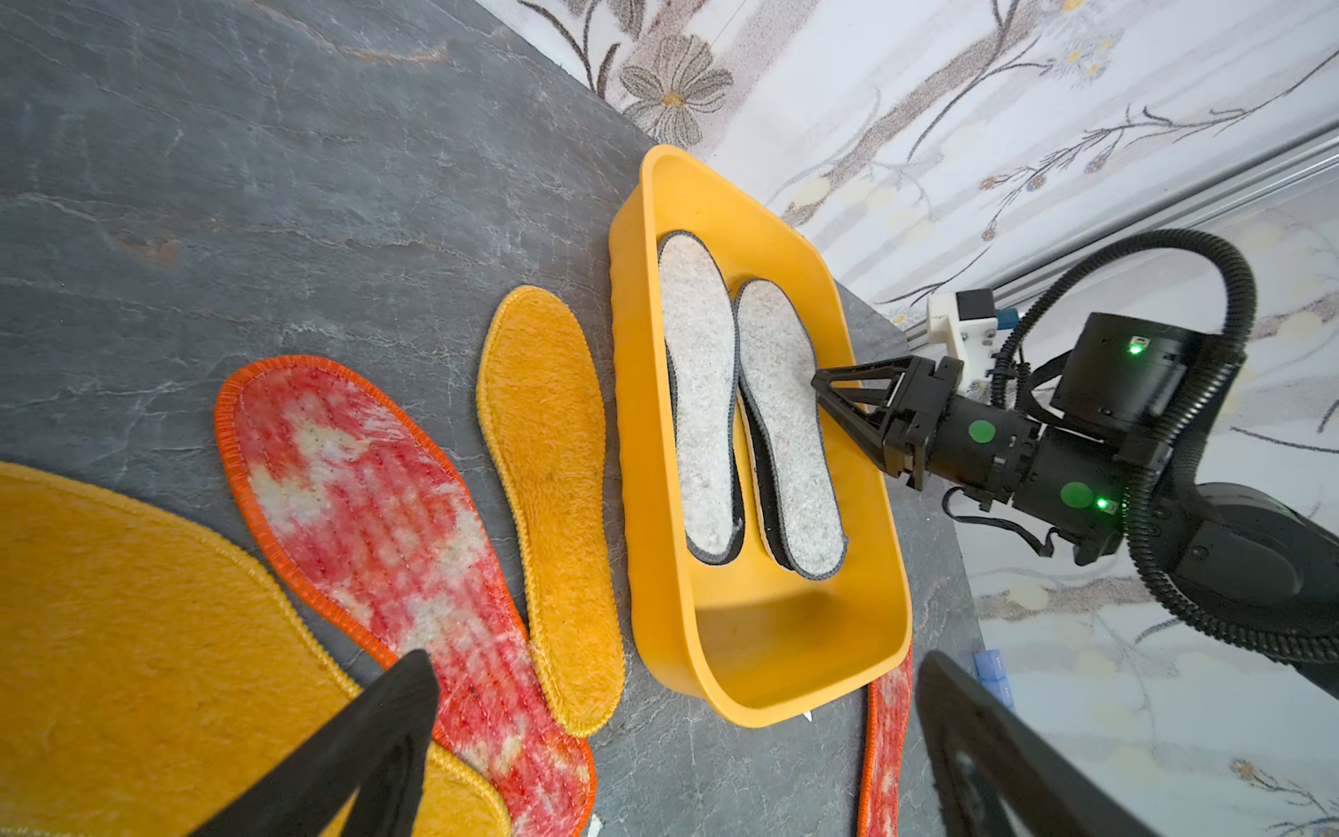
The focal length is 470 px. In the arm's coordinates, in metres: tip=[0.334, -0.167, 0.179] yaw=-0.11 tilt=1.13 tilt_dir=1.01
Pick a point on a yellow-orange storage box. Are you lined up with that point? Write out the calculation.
Yellow-orange storage box: pixel (768, 652)
Going straight down, the gripper lands at: (429, 677)
Error right in the image: about 0.221 m
Error up in the image: about 0.013 m
Image right, in the arm's axes = (cos(yaw), sin(yaw)) = (cos(-0.11), sin(-0.11)) = (0.994, -0.110)
Image up, in the arm's axes = (-sin(yaw), cos(yaw)) = (0.110, 0.994)
Move = error right * image right + error up * image up = 0.221 * (0.994, -0.110) + 0.013 * (0.110, 0.994) = (0.221, -0.011) m
Goal = tip + move = (0.334, -0.167) + (0.221, -0.011) = (0.555, -0.178) m
Length of the move = sqrt(0.221^2 + (-0.011)^2) = 0.221 m
Lined up (within 0.02 m)? 0.221 >= 0.02, so no
